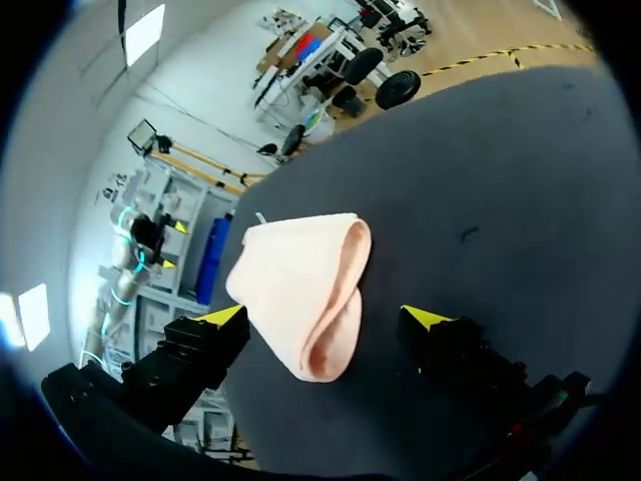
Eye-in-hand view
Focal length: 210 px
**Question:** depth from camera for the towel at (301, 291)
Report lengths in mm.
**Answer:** 234 mm.

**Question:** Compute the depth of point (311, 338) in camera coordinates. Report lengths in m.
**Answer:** 0.186 m.

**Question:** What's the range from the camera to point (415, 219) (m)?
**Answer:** 0.190 m.

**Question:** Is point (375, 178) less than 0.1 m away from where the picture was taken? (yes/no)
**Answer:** No.

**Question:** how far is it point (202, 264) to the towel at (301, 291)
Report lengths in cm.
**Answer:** 216.4 cm.

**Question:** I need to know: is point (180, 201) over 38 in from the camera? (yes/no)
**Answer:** Yes.

